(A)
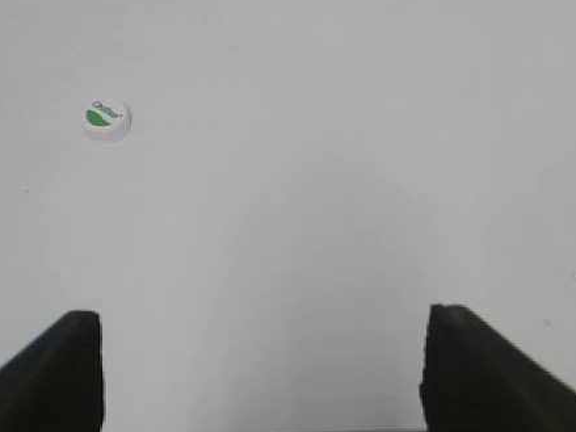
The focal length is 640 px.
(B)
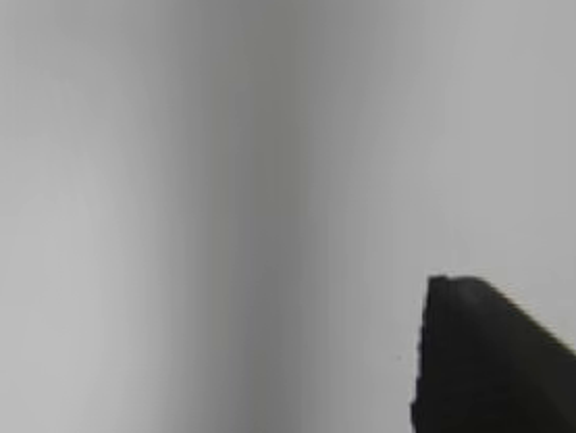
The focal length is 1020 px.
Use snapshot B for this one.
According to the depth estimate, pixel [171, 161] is 358 mm from the camera.
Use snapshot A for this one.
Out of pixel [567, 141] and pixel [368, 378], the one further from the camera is pixel [567, 141].
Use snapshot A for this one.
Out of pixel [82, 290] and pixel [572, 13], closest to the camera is pixel [82, 290].
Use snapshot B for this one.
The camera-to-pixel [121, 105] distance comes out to 352 mm.
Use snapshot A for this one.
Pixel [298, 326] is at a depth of 370 mm.
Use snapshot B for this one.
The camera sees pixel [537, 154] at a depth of 376 mm.
